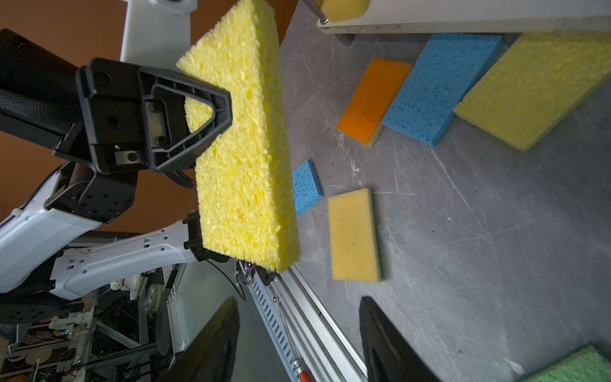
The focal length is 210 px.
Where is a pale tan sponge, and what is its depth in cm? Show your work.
Location: (355, 263)
Opposite edges: (330, 239), (375, 234)
Size in pixels = sqrt((375 - 330)**2 + (239 - 234)**2) = 45 px
Physical size ~ 6.8 cm
Depth = focal length * physical size / size in pixels = 210 * 6.8 / 45 = 31.7 cm
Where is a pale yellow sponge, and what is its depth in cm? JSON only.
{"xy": [552, 68], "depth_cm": 19.5}
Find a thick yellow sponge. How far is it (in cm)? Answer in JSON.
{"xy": [242, 169], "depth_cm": 11.6}
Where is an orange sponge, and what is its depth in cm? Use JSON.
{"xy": [385, 76], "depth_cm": 31.0}
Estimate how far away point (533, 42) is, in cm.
20.7
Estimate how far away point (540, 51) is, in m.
0.203
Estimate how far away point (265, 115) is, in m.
0.101
